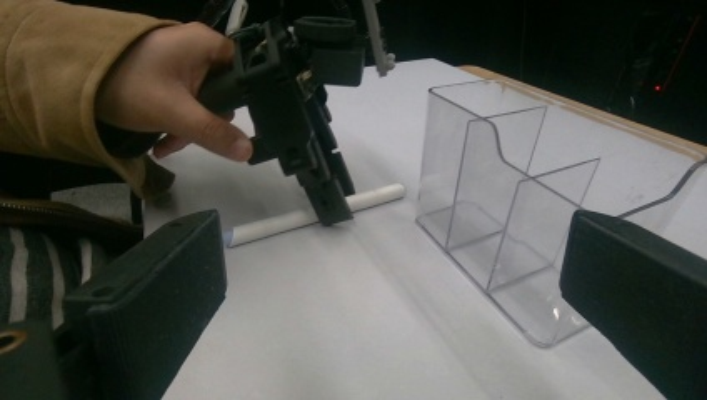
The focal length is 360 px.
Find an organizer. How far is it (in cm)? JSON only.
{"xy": [529, 159], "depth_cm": 23.1}
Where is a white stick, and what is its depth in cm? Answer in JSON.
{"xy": [274, 225], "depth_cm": 25.7}
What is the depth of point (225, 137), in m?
0.215
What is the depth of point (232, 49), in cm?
22.6
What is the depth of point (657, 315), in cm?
6.7
